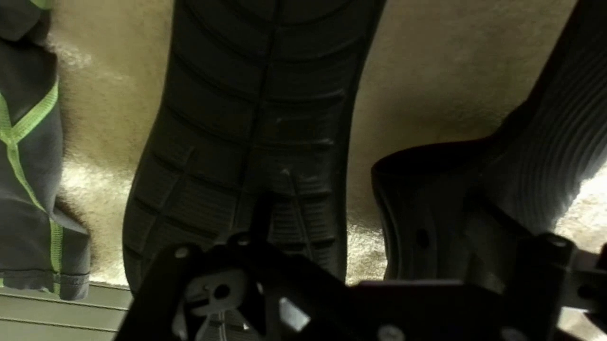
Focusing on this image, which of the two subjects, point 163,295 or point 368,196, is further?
point 368,196

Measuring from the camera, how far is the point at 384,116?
211mm

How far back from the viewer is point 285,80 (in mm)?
140

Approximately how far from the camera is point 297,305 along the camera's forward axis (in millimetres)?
85

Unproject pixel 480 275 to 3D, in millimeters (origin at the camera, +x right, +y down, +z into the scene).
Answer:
(80, 48, 160)

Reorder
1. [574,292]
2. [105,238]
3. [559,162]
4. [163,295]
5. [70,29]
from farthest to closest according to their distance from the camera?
[105,238]
[70,29]
[559,162]
[574,292]
[163,295]

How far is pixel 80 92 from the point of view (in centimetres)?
19.3

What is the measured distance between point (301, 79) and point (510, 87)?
13.8 centimetres

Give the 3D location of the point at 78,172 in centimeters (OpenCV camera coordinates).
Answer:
(-14.4, 0.1, 22.1)

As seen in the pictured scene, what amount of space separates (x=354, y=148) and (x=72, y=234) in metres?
0.20

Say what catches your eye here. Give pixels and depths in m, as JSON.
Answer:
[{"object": "upturned clog", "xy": [256, 104], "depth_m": 0.143}, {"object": "grey pants", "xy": [28, 236], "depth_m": 0.240}]

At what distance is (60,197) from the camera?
0.758ft

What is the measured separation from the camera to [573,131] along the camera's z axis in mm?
136

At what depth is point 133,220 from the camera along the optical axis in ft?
0.56

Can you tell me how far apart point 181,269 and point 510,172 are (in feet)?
0.44

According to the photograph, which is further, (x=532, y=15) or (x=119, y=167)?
(x=119, y=167)

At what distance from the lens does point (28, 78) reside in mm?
180

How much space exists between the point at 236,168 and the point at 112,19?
100mm
